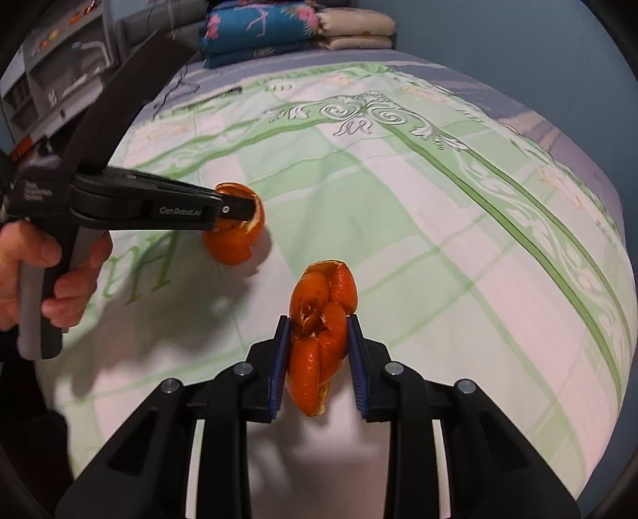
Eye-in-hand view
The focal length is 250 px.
<question>Could you tell me how far apart the spot at pixel x=133, y=290 and the spot at pixel x=512, y=159 really are in inches?</question>
<answer>Around 20.1 inches.</answer>
<question>What's the distance from my viewpoint to the spot at pixel x=262, y=375 in inches?</question>
<answer>Around 3.1 inches.</answer>
<question>Camera distance of the spot at pixel x=512, y=159 in inches?</question>
<answer>Around 10.5 inches.</answer>
<question>Compute the depth of the spot at pixel x=205, y=213 in camera coordinates. Use inches.</question>
<answer>Around 4.6 inches.</answer>
<question>Looking at this photo, is the spot at pixel x=454, y=323 farther from the camera than the spot at pixel x=487, y=137? (yes/no)</question>
<answer>No.</answer>
<question>Give the depth of the spot at pixel x=133, y=290 relative to the camera. Use inches.</question>
<answer>Around 6.7 inches.</answer>
